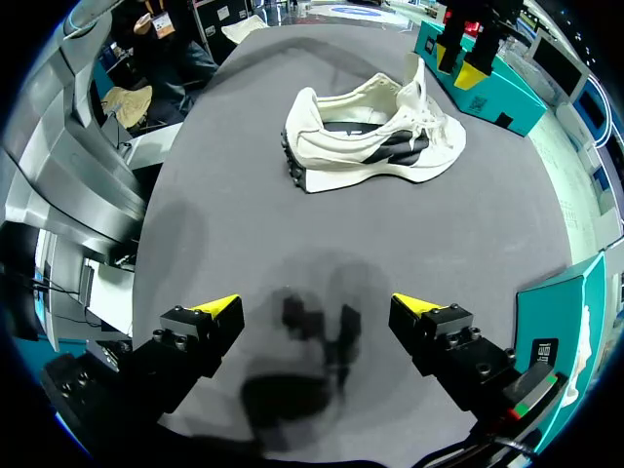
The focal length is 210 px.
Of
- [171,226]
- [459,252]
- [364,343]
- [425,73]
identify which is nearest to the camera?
[364,343]

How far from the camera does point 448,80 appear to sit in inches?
13.50

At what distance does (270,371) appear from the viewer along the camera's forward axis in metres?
0.188

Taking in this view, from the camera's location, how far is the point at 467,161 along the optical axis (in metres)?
0.288

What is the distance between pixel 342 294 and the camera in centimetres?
22.1

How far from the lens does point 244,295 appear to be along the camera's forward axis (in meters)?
0.222

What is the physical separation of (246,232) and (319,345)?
0.162m

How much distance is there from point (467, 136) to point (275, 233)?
0.410 m

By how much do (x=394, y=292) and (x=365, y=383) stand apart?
117mm

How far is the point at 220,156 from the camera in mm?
295

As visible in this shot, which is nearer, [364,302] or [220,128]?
[364,302]

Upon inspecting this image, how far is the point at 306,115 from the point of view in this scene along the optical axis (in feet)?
0.592

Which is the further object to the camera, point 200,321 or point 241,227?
point 241,227

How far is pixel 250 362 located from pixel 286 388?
52 millimetres

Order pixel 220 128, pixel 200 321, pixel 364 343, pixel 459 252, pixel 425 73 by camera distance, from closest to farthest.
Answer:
1. pixel 200 321
2. pixel 364 343
3. pixel 459 252
4. pixel 220 128
5. pixel 425 73

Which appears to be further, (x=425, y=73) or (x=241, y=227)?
(x=425, y=73)

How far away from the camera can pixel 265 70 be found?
39.4 cm

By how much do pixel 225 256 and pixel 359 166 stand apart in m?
0.202

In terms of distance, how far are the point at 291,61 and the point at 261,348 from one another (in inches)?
23.46

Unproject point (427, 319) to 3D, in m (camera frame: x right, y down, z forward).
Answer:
(0.043, 0.037, 0.066)

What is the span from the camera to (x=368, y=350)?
0.645ft

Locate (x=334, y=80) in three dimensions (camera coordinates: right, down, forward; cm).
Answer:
(3.9, -31.0, 36.6)

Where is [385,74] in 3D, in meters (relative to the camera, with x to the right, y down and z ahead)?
(0.167, -0.362, 0.383)
